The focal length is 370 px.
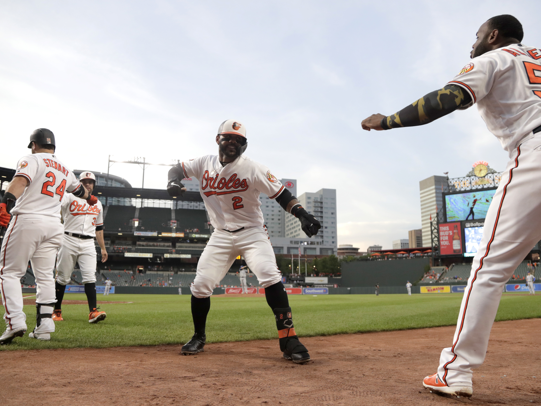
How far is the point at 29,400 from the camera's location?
212 centimetres

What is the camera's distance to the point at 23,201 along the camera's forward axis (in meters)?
4.31

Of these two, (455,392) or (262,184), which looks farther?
(262,184)

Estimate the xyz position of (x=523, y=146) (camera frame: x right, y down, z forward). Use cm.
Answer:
(148, -33, 216)

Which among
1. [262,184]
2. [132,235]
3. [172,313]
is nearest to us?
[262,184]

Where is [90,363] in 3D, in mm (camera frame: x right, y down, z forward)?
(-1508, 1348, 3172)

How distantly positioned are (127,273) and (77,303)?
118 feet

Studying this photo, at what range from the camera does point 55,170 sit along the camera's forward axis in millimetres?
4583

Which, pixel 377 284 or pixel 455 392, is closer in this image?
pixel 455 392

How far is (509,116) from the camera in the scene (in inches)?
89.6

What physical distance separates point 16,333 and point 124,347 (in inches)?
43.2

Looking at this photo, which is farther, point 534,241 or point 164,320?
point 164,320

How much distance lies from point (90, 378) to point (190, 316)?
18.5 ft

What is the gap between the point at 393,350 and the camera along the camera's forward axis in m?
4.04

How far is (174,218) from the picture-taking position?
5605 cm

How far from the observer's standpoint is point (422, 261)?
52526 mm

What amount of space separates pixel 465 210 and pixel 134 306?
43.8m

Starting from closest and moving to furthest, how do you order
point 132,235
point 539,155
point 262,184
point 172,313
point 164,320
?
point 539,155
point 262,184
point 164,320
point 172,313
point 132,235

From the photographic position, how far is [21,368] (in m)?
2.91

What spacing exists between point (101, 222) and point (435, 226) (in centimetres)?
7270

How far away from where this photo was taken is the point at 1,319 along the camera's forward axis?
21.5ft

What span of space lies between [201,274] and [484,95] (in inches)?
118

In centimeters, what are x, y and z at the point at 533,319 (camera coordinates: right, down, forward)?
(532, 236, 747)
